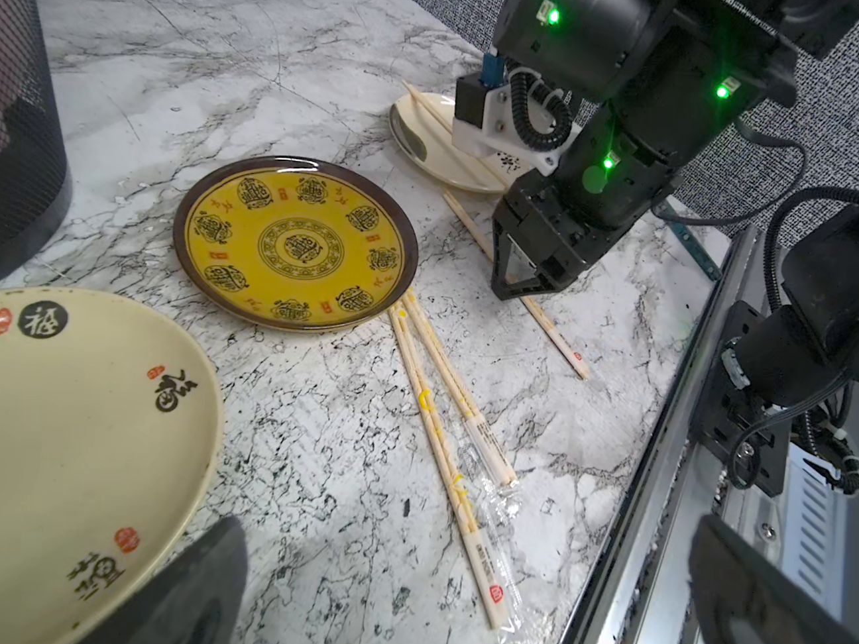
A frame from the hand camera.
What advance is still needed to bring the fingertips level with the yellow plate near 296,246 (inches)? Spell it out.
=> Eight inches.
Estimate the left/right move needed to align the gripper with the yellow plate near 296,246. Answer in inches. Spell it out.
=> Four inches left.
